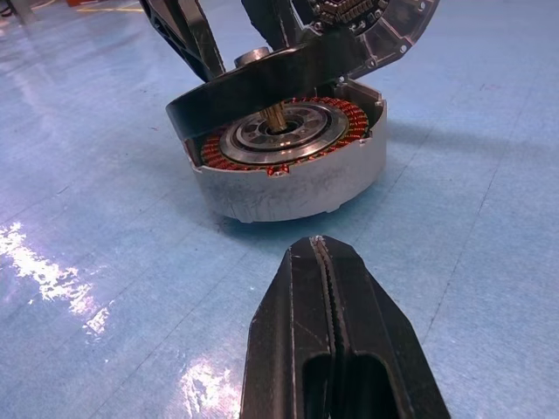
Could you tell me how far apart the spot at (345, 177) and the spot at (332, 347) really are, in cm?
8.9 cm
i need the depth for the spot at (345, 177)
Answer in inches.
5.5 in
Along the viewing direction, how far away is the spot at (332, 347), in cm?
6.1 cm
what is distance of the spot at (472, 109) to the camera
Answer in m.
0.206 m
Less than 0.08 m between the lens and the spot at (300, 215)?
No
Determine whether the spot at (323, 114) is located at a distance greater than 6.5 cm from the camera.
Yes
